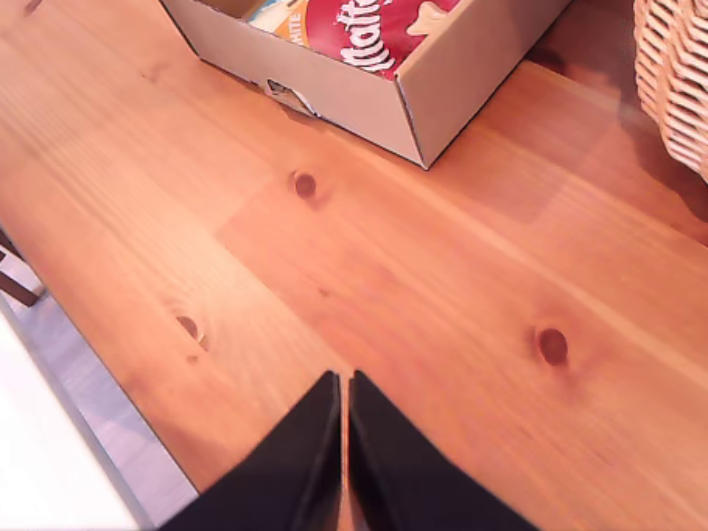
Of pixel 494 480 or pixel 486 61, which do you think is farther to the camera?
pixel 486 61

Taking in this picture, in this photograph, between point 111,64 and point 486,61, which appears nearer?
point 486,61

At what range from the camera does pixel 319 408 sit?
0.114m

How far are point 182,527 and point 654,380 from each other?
248 millimetres

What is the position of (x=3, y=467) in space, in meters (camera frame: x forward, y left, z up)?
(0.352, 0.175, -0.101)

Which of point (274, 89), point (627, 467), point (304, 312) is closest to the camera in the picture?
point (627, 467)

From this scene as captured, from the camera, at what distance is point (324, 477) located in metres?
0.100

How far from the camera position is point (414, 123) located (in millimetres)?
333

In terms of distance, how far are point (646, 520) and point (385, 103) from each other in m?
0.203

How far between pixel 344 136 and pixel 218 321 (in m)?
0.126

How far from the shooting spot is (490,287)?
32.4cm

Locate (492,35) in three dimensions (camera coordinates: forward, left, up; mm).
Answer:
(346, -68, 113)

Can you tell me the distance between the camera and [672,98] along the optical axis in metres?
0.260

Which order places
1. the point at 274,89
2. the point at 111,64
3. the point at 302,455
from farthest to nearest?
the point at 111,64 → the point at 274,89 → the point at 302,455

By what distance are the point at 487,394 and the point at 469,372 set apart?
12 mm

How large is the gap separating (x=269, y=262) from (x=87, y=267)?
116 mm

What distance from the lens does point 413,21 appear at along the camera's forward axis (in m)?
0.375

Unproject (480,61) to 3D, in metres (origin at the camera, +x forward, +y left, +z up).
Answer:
(0.349, -0.062, 0.101)

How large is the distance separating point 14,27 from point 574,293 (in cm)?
48.9

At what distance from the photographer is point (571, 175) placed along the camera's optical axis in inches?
13.41

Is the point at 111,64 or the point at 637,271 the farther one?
the point at 111,64

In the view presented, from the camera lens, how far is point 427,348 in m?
0.319

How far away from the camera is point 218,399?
33.7 cm
